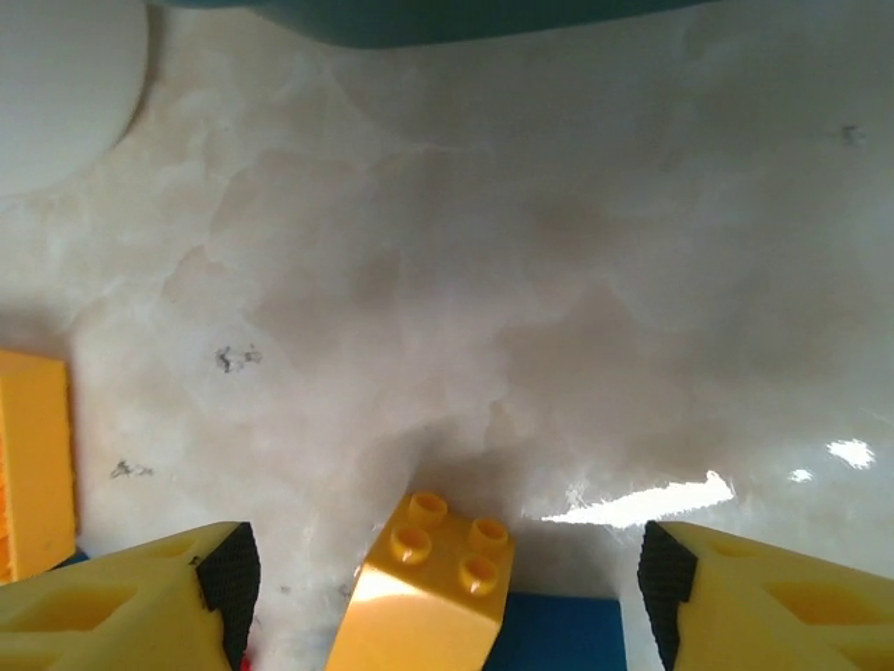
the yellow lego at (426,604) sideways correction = left 5 millimetres
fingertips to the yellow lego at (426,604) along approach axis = 9 millimetres
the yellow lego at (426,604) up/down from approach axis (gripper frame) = down 26 millimetres
